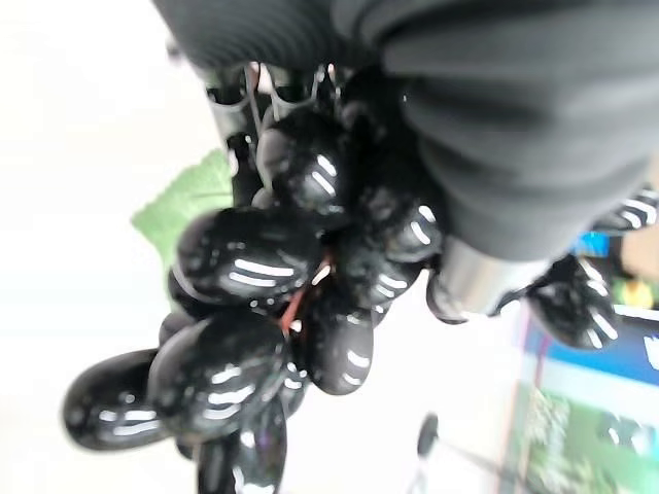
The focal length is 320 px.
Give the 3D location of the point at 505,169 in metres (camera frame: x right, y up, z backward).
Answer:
(0.029, 0.016, -0.055)

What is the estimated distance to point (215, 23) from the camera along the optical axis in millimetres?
74

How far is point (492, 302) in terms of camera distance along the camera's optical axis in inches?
3.33

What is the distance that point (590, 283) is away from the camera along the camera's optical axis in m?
0.099

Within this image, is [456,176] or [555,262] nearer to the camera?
[456,176]

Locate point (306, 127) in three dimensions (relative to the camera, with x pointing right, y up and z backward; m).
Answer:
(-0.008, 0.035, -0.082)

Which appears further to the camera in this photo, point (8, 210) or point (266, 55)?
point (8, 210)

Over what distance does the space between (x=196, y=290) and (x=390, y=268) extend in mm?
47

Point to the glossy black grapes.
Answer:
(271,308)

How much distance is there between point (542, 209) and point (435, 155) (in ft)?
0.073

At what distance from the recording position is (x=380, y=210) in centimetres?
7.4

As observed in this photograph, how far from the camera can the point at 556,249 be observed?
0.217ft

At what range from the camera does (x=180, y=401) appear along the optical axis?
6.7 centimetres

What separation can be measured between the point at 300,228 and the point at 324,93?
0.079m

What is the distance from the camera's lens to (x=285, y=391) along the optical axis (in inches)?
3.68

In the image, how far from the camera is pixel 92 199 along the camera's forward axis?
0.552 metres

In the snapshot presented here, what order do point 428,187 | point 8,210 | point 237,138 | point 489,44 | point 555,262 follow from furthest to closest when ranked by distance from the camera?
1. point 8,210
2. point 237,138
3. point 555,262
4. point 428,187
5. point 489,44

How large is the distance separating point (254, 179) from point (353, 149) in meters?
0.063
